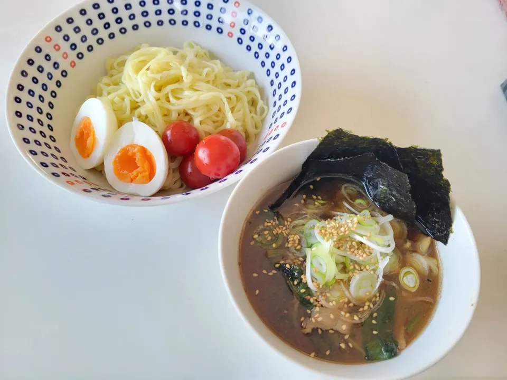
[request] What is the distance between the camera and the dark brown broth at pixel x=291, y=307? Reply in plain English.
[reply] Its depth is about 29.0 centimetres.
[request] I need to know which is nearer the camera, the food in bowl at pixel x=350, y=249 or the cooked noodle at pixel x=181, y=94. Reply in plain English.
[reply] The food in bowl, by the look of it.
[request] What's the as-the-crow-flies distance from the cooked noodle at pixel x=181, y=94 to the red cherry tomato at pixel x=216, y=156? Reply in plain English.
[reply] Approximately 8.2 centimetres.
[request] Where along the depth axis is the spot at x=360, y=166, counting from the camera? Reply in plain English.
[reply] It's about 30.9 centimetres away.
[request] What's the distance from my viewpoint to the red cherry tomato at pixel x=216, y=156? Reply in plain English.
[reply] Its depth is about 32.7 centimetres.
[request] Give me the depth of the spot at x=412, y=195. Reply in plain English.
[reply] That's 30.0 centimetres.
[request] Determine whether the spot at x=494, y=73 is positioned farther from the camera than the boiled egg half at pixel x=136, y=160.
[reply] yes
